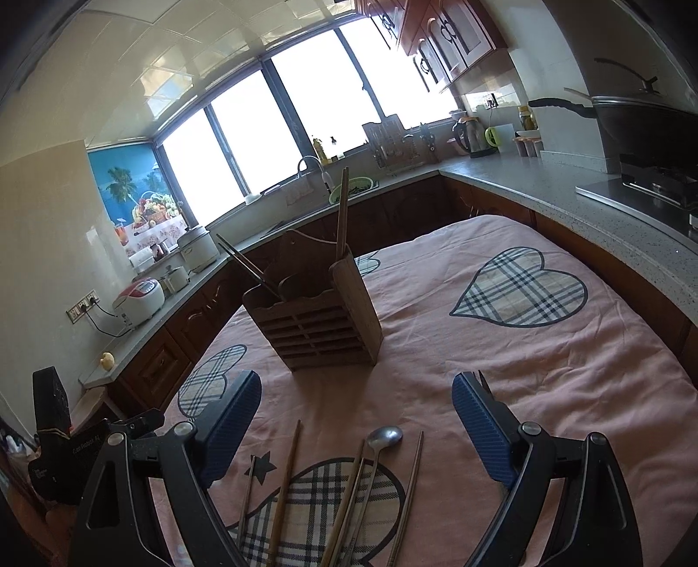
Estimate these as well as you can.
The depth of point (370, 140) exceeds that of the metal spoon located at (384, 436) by 5.4 ft.
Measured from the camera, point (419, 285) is 1.4 ft away.
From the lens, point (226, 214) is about 7.7 ft away.
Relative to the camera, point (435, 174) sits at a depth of 4.3 ft.
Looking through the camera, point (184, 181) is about 7.0 ft away.
